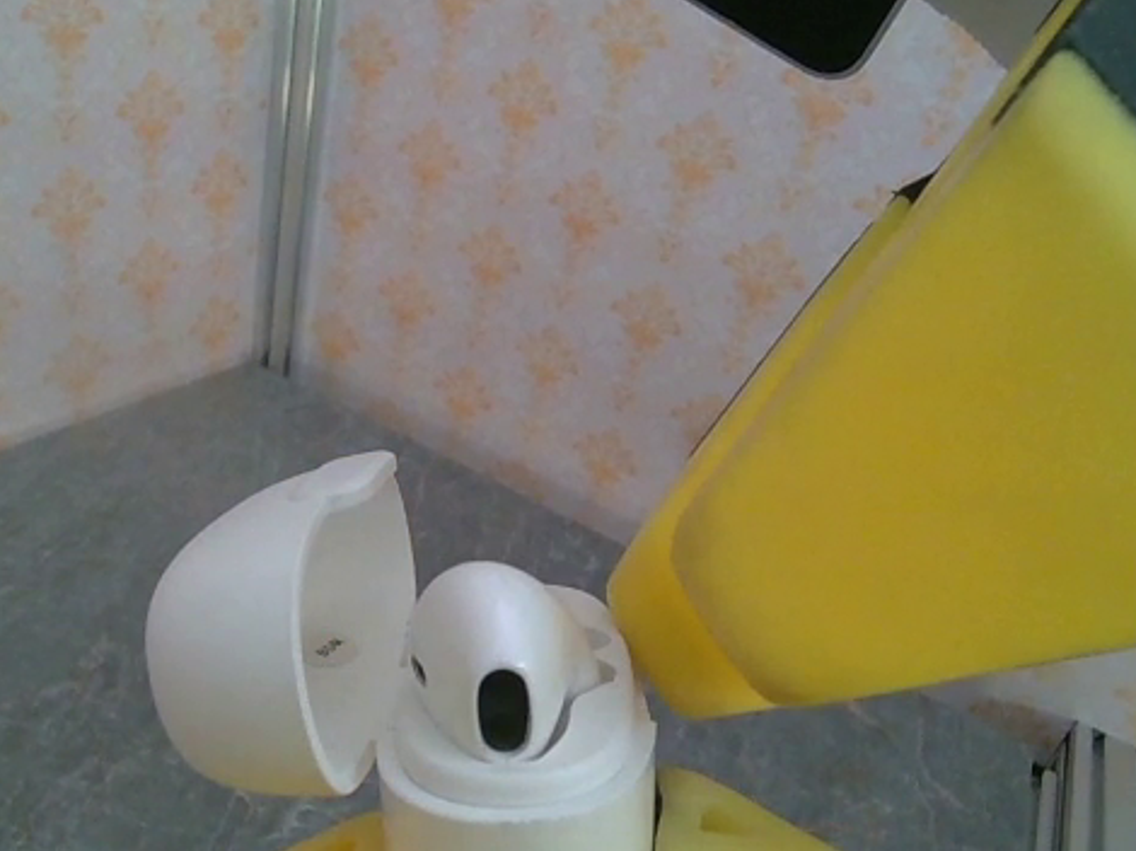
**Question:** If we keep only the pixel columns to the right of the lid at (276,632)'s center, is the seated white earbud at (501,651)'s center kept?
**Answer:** yes

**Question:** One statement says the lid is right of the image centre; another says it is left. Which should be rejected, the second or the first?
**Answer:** the first

